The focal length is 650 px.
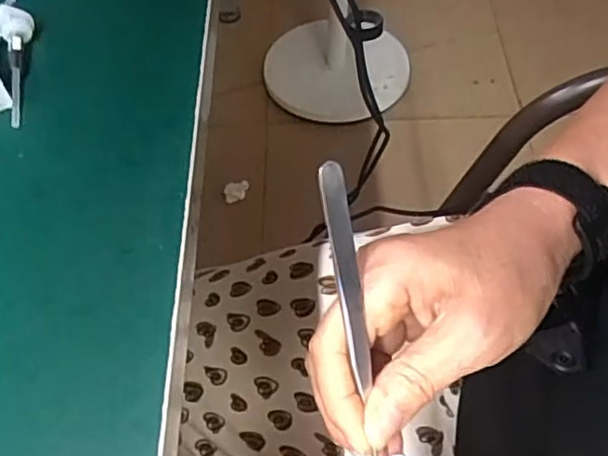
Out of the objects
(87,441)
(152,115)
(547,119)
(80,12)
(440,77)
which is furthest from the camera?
(440,77)

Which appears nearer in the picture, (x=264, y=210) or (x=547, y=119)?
(x=547, y=119)

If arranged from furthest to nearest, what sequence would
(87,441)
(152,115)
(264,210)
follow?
(264,210)
(152,115)
(87,441)

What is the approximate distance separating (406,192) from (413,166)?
0.055 m

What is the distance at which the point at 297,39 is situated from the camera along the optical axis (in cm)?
119.4

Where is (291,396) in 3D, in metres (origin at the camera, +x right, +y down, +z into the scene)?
(-0.009, 0.120, 0.470)

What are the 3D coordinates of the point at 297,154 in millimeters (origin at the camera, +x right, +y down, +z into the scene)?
(-11, -128, 1125)

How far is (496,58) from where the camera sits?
127.5cm

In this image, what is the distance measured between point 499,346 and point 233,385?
27.5 cm

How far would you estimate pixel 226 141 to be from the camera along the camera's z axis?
1.118 metres

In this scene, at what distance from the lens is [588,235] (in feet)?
0.953

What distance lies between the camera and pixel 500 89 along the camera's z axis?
124.8cm

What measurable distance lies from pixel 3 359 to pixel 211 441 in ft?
0.977

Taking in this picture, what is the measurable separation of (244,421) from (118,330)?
0.899 feet

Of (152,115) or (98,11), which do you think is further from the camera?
(98,11)

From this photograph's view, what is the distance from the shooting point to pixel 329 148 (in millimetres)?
1152

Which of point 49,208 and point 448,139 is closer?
point 49,208

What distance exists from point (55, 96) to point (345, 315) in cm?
17.0

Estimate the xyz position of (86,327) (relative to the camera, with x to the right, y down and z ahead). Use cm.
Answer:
(-7.7, 3.5, 23.1)

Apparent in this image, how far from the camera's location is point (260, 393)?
1.571 ft

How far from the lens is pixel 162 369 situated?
8.73 inches

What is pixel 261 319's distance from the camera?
0.491 meters

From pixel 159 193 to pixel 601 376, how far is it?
226mm
